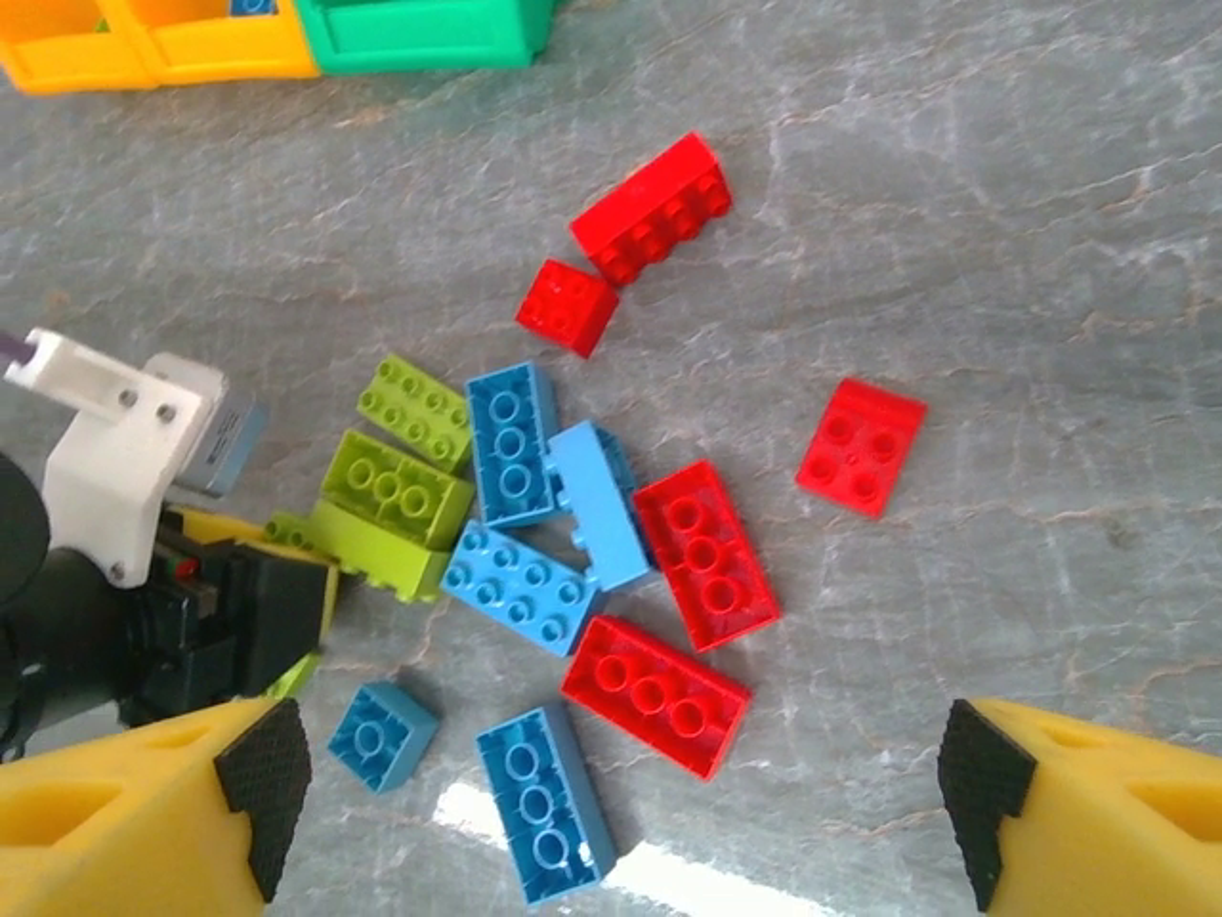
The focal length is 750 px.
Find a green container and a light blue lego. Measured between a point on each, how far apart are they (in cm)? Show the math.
Green container: at (358, 37), depth ≈ 35.9 cm
Light blue lego: at (562, 849), depth ≈ 27.8 cm
Offset in the image plane ≈ 36.5 cm
Depth offset = 35.9 - 27.8 = 8.1 cm
Total distance = √(offset in the image plane² + depth offset²) = √(36.5² + 8.1²) = 37.4 cm
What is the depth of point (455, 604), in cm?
32.7
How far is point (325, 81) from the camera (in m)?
0.417
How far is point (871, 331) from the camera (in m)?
0.290
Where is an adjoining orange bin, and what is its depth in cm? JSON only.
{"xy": [58, 46], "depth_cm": 43.3}
